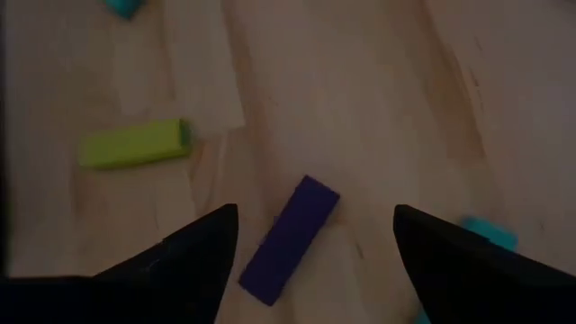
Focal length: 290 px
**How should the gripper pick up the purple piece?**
Grip across its narrow sides

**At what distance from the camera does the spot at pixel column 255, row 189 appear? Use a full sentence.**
From the viewpoint of this photo, the spot at pixel column 255, row 189 is 19.2 cm away.

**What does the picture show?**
A dim view of a wooden surface with a yellow-green piece, a dark purple block and some teal pieces, with dark gripper fingers at the bottom.

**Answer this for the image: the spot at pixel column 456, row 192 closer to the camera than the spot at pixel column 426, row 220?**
No.

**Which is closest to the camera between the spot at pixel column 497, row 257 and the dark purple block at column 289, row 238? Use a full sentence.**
Depth-wise, of the spot at pixel column 497, row 257 and the dark purple block at column 289, row 238, the nearer is the spot at pixel column 497, row 257.

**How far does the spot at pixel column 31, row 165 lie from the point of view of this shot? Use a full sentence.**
In camera coordinates, the spot at pixel column 31, row 165 has a depth of 22.3 cm.

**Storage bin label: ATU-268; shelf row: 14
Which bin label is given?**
ATU-268

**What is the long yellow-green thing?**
It looks like a small rectangular block.

